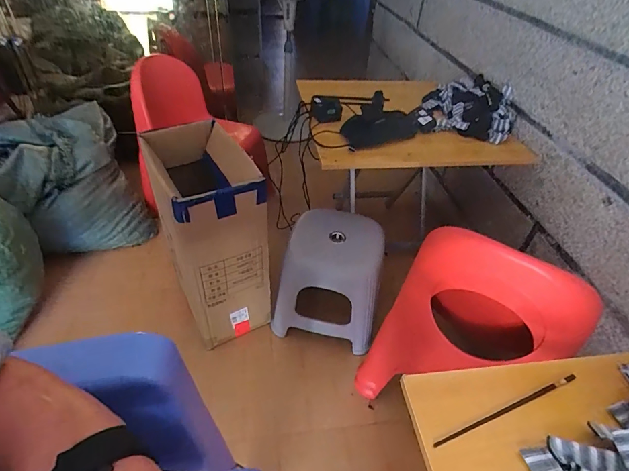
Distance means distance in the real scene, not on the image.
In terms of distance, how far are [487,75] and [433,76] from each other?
0.26 meters

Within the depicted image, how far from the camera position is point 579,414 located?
1.620ft

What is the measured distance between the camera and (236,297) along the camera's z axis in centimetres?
102.4

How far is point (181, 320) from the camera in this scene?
1475mm

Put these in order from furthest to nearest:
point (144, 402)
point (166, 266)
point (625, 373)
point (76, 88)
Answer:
point (76, 88) > point (166, 266) > point (625, 373) > point (144, 402)

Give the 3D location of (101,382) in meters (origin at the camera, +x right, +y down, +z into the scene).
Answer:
(-0.203, 0.140, 0.358)

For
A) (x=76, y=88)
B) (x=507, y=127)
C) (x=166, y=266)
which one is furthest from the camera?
(x=76, y=88)

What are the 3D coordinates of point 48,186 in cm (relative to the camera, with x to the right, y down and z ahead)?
(-93.0, -17.3, 131.2)

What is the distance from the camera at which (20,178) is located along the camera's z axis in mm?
1274

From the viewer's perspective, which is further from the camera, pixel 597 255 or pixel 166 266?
pixel 166 266

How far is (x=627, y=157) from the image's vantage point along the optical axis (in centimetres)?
82.8

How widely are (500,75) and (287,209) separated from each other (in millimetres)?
1138

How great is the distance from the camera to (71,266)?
1.38m

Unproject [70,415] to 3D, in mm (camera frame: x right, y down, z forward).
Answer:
(-174, 129, 267)

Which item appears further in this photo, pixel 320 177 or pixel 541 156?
pixel 320 177

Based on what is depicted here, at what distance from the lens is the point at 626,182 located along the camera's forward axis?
0.83 meters

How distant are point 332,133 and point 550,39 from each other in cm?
66.7

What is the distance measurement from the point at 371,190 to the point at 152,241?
92.7 centimetres

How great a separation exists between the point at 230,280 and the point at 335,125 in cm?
54.7

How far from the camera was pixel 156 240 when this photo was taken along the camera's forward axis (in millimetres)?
1498

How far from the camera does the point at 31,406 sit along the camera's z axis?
0.27 meters

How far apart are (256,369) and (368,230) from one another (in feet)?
1.68

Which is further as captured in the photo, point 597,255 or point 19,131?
point 19,131
